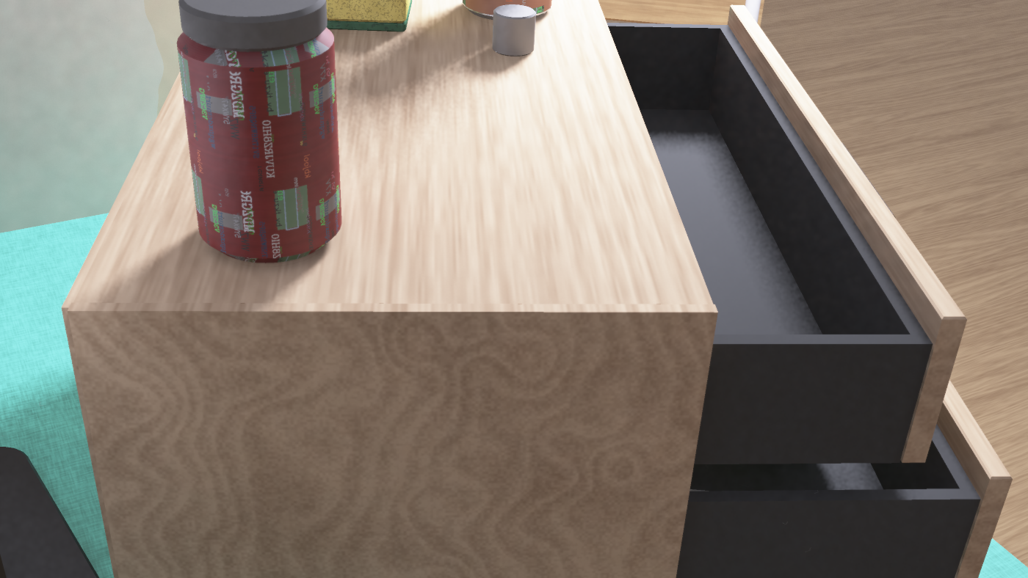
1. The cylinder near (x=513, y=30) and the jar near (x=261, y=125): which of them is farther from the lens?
the cylinder
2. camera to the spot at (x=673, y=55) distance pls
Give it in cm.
92.9 centimeters
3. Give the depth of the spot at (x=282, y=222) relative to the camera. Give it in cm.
52.1 centimeters
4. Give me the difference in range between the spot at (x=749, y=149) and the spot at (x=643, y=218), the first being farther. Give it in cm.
24.5 centimeters
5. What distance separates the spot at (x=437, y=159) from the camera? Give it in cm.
63.7 centimeters
